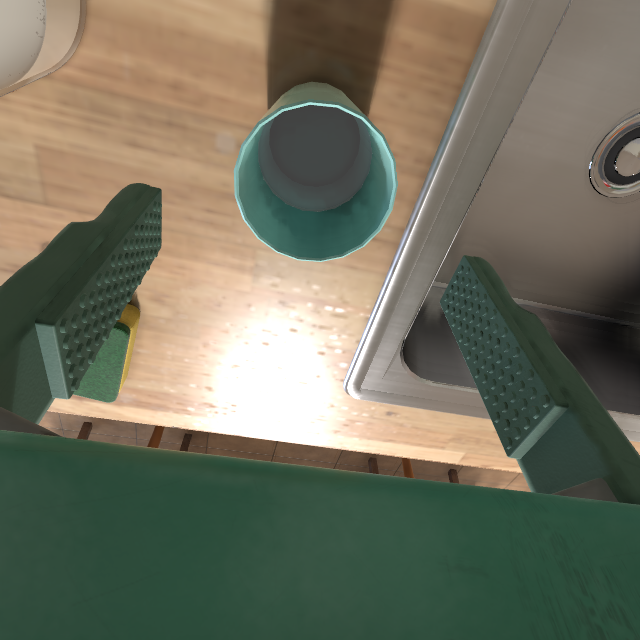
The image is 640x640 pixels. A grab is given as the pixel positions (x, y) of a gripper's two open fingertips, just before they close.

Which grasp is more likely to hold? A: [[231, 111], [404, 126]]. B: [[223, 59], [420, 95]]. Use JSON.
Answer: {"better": "A", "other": "slips"}

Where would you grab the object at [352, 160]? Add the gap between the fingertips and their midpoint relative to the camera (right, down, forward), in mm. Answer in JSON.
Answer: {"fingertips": [[227, 179], [397, 196]], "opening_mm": 90, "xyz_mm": [-3, -69, 213]}

